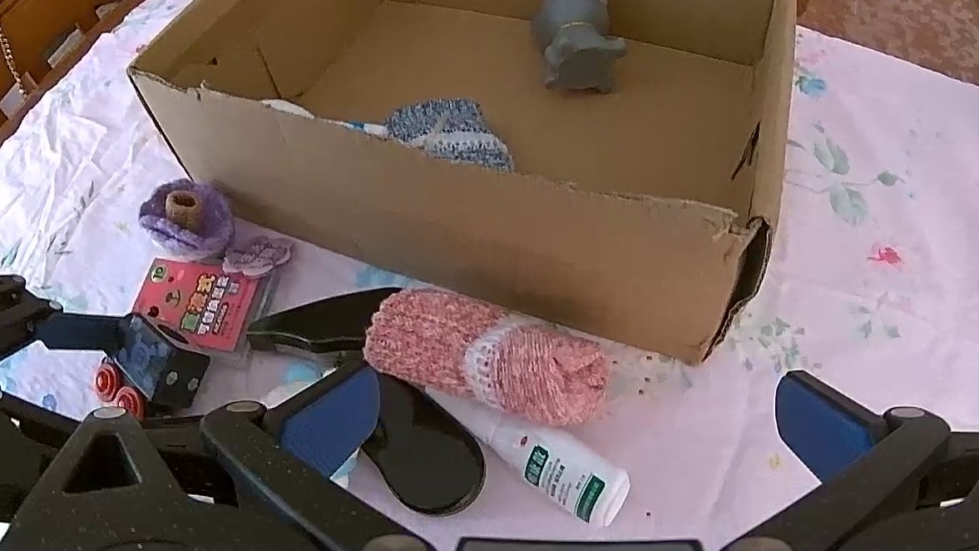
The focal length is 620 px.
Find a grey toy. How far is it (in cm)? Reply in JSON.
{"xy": [570, 27], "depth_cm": 33.9}
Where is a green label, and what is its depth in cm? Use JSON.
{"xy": [593, 489], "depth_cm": 20.6}
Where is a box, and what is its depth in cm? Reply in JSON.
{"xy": [630, 226], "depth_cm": 19.1}
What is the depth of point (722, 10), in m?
0.351
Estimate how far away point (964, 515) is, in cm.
5.6
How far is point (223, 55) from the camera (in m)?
0.290
